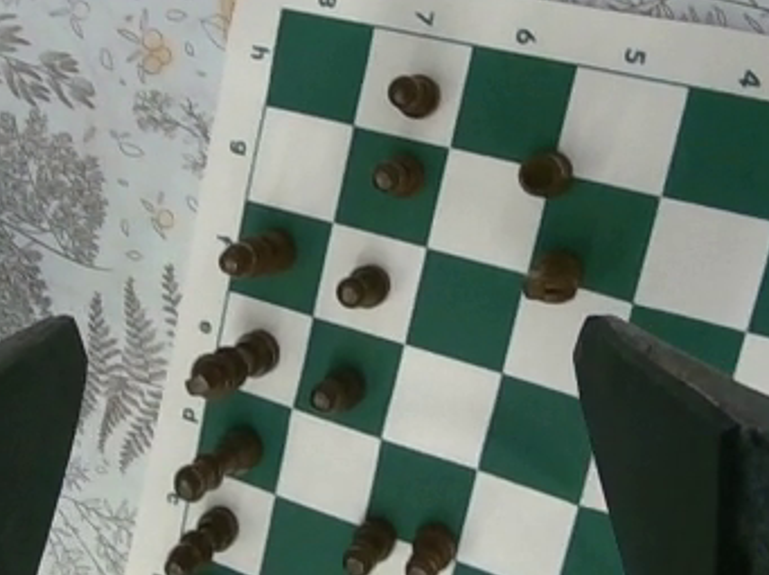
<question>Give the lateral move that would center the gripper on the small turned dark-wood pawn at <217, 528>.</question>
<answer>left: 44 mm</answer>
<question>Give the lateral move that would center the gripper on the board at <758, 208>.</question>
<answer>right: 141 mm</answer>
<question>Give the lateral move that would center the gripper on the dark pawn at <242, 445>.</question>
<answer>left: 33 mm</answer>
